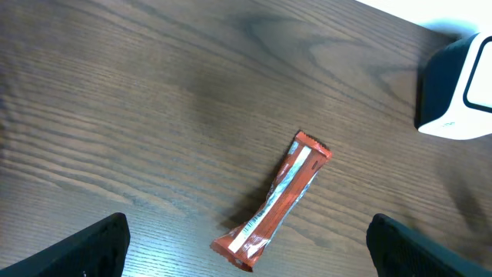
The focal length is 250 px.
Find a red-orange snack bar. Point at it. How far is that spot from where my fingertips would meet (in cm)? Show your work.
Where the fingertips would meet: at (245, 227), depth ≈ 9.5 cm
Red-orange snack bar: at (240, 245), depth ≈ 25.6 cm
Ahead = object depth - fingertip depth = 25.6 - 9.5 = 16.1 cm
Right of the fingertips ≈ -0.7 cm
Down from the fingertips ≈ 7.6 cm
Straight-line distance = √(ahead² + right² + down²) = √(16.1² + (-0.7)² + 7.6²) = 17.8 cm
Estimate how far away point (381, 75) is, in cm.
35.9
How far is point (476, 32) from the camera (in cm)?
37.5
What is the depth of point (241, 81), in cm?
31.8
